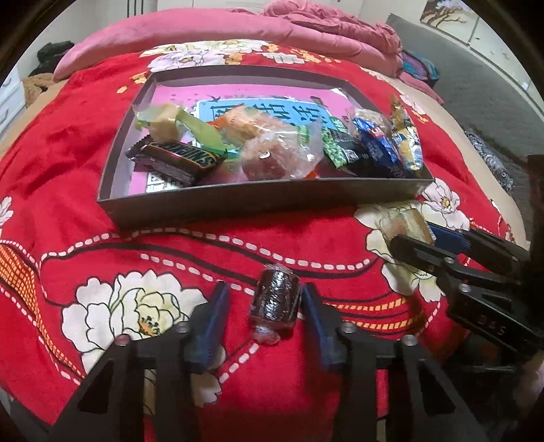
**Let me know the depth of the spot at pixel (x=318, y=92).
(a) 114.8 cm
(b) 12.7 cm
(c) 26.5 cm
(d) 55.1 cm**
c

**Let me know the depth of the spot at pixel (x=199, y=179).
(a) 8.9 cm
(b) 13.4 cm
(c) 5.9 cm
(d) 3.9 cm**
b

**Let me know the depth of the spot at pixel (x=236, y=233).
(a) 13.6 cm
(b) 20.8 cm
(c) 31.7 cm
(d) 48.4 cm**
a

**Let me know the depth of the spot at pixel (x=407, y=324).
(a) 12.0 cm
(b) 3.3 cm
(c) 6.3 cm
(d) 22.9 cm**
a

